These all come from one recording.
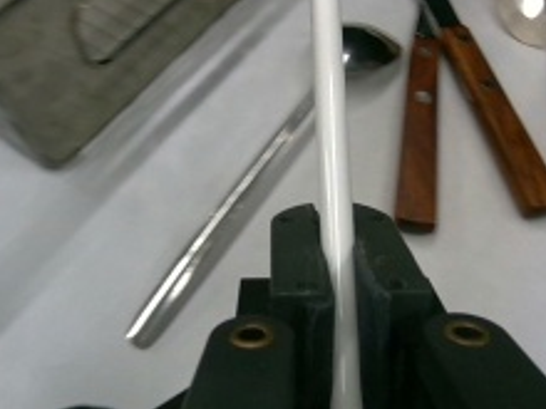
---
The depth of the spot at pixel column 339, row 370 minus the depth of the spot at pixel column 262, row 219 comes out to -5.1 inches.
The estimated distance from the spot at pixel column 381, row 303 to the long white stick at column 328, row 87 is 1.7 inches.
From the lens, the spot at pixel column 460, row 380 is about 2.4 inches away.
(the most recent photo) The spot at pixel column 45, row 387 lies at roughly 7.2 inches from the camera.
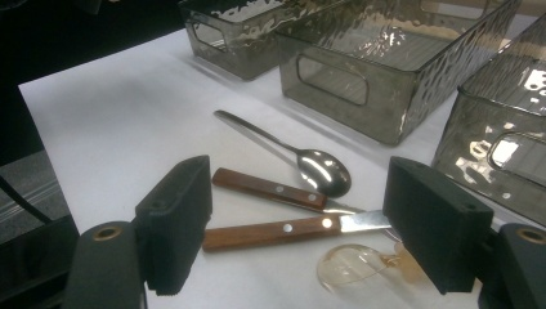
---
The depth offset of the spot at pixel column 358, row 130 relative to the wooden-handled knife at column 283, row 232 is 3.1 inches.
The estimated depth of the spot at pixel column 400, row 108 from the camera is 9.0 inches.
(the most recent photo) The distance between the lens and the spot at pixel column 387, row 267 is 6.8 inches.
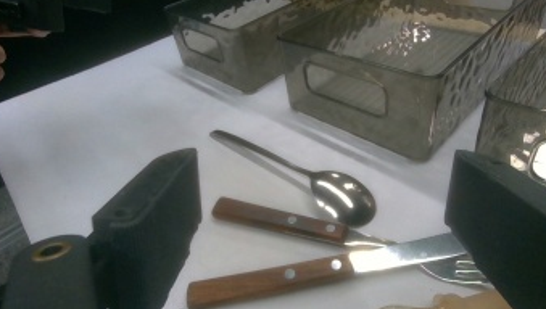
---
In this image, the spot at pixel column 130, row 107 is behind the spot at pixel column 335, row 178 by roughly 6.4 inches.
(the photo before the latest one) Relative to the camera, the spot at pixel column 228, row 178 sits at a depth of 9.3 inches.
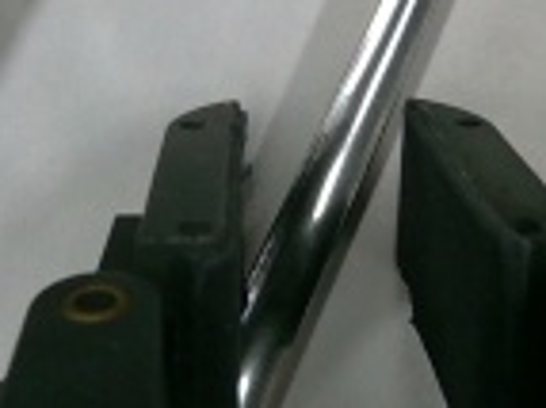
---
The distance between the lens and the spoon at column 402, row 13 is 4.5 inches.
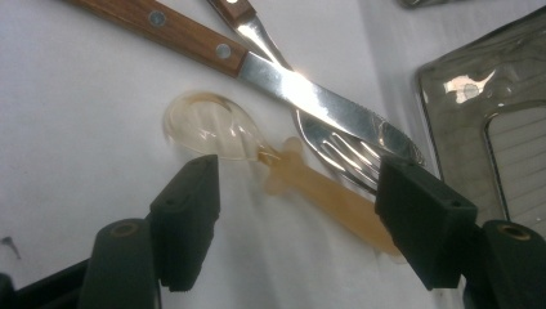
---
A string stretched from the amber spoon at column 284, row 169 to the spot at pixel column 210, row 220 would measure 1.7 inches.
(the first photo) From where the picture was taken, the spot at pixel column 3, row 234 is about 8.3 inches away.
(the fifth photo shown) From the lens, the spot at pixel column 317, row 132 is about 5.3 inches away.
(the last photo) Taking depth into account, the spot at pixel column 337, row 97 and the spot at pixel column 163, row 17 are 3.2 inches apart.
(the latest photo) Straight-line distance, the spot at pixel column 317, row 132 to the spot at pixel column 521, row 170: 3.5 inches.
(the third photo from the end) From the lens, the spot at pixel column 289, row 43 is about 11.8 inches away.
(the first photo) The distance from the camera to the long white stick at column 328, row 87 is 3.9 inches.
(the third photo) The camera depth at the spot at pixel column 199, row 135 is 13.7 inches.
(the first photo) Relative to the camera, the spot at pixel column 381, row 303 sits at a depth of 3.0 inches.
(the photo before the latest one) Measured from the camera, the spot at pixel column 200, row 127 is 3.8 inches away.
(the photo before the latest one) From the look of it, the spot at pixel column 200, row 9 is 4.4 inches from the camera.
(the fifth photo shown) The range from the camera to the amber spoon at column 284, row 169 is 4.6 inches.
